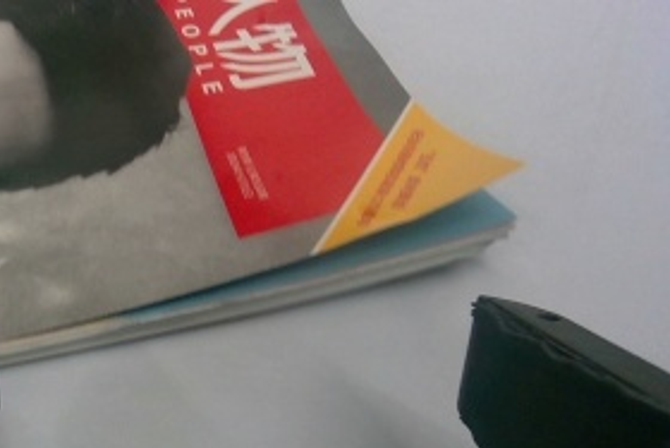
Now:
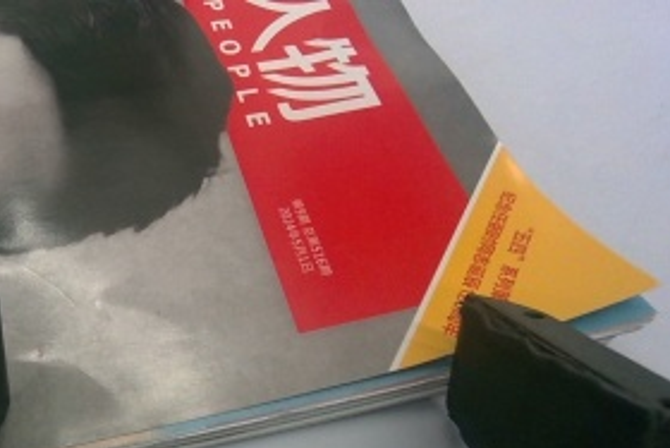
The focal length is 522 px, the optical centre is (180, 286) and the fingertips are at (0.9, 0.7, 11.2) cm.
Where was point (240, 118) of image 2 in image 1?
[197, 87]
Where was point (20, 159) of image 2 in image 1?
[13, 119]
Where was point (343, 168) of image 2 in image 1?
[281, 123]
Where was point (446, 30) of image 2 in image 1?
[374, 17]
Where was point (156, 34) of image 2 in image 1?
[128, 21]
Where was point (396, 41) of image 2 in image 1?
[330, 26]
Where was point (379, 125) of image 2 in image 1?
[312, 90]
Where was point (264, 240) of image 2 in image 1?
[213, 177]
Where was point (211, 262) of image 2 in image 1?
[170, 194]
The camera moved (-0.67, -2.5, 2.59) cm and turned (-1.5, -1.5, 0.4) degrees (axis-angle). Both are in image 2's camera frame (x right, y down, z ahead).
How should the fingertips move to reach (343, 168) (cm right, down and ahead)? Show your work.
Same point in image 1: (281, 123)
Lens distortion: small
With the camera's turn undone = (281, 123) rotated by (1.5, 1.5, -0.4) degrees = (295, 106)
Disparity in y = 106 - 168 = -62 px
Pixels from centre = 106 - 286 = -180 px
Depth = (focal length * move down - pixels from centre * move ahead) / disparity = (522 * (-2.5) - (-180) * 2.59) / (-62) = (-1305 - (-466.2)) / (-62) = -838.8 / (-62) = 13.5 cm
Right of the camera = (x - centre x) * depth / focal length = (343 - 180) * 13.5 / 522 = 4.2 cm
Down from the camera = (y - centre y) * depth / focal length = (168 - 286) * 13.5 / 522 = -3.1 cm
Offset = (right, down, depth) - fingertips = (4.2, -3.1, 13.5) - (0.9, 0.7, 11.2) = (3.3, -3.8, 2.3) cm
Would closing now pinch that exact spot? no
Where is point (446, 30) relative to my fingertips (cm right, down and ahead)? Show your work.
Same point in image 1: (374, 17)
Lens distortion: small
With the camera's turn undone = (374, 17) rotated by (1.5, 1.5, -0.4) degrees = (391, -5)
Disparity in x = 391 - 446 = -55 px
Pixels from centre = 391 - 180 = 211 px
Depth = (focal length * move right - pixels from centre * move ahead) / disparity = (522 * (-0.67) - 211 * 2.59) / (-55) = (-349.74 - 546.49) / (-55) = -896.23 / (-55) = 16.3 cm
Right of the camera = (x - centre x) * depth / focal length = (446 - 180) * 16.3 / 522 = 8.3 cm
Down from the camera = (y - centre y) * depth / focal length = (30 - 286) * 16.3 / 522 = -8.0 cm
Offset = (right, down, depth) - fingertips = (8.3, -8.0, 16.3) - (0.9, 0.7, 11.2) = (7.4, -8.7, 5.1) cm
Would closing now pinch that exact spot? no
